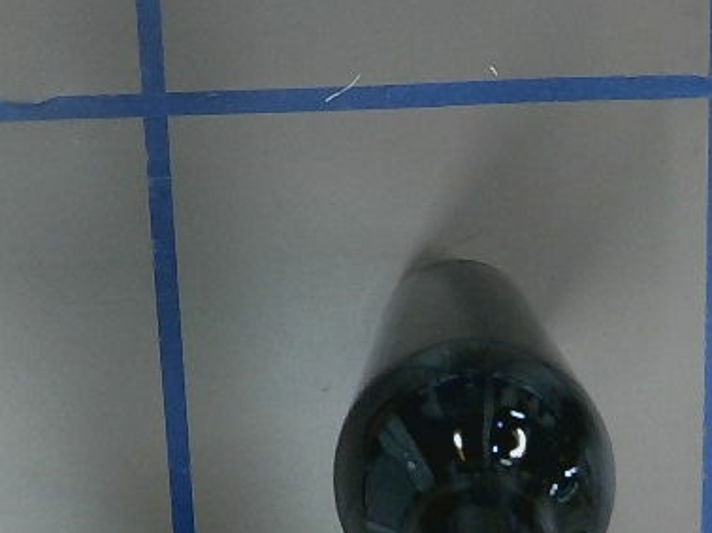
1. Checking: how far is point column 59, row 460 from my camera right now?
Approx. 40.1 centimetres.
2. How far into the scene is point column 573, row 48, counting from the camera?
Approx. 36.3 centimetres.
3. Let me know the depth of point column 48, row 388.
Approx. 39.7 centimetres.
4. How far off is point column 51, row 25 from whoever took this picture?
Approx. 37.6 centimetres.
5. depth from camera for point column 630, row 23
Approx. 36.0 centimetres.
